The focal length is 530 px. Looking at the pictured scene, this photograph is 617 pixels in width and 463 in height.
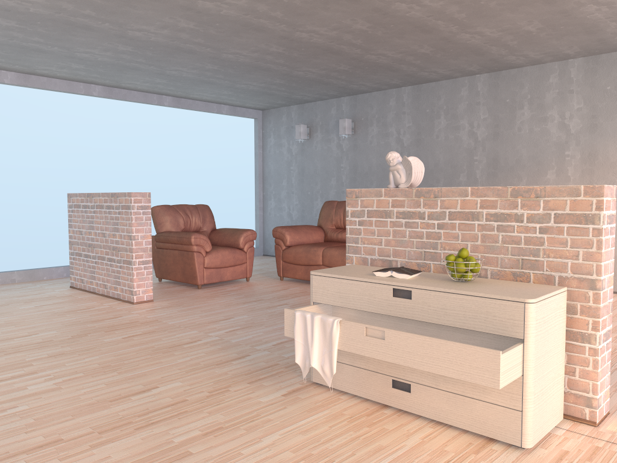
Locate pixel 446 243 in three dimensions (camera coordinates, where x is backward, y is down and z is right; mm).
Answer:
(-2794, 61, 723)

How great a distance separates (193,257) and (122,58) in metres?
2.23

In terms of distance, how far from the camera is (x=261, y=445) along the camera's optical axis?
7.13 feet

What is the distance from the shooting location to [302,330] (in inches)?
102

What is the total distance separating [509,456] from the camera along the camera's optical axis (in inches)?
81.8

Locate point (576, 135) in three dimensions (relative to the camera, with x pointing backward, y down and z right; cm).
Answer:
(-572, -102, 287)

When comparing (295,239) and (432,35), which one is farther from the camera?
(295,239)

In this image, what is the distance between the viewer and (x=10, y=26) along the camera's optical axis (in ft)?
15.0

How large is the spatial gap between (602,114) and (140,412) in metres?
5.31

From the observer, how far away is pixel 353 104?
7738 mm

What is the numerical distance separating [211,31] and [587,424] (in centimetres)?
409

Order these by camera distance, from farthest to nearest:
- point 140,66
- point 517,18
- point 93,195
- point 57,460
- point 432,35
1. point 140,66
2. point 93,195
3. point 432,35
4. point 517,18
5. point 57,460

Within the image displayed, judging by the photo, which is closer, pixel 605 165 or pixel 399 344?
pixel 399 344

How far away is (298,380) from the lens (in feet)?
9.65

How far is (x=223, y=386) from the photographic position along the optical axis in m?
2.86

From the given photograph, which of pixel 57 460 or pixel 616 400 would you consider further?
pixel 616 400

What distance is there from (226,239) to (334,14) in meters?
3.05

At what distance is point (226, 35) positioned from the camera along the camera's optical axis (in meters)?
4.85

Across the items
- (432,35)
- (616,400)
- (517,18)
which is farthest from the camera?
(432,35)

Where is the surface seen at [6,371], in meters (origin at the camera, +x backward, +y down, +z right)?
(-3.11, 0.82, -1.76)

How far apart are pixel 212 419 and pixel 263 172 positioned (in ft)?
22.8

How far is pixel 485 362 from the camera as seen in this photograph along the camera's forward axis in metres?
1.97

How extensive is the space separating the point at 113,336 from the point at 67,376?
86 centimetres
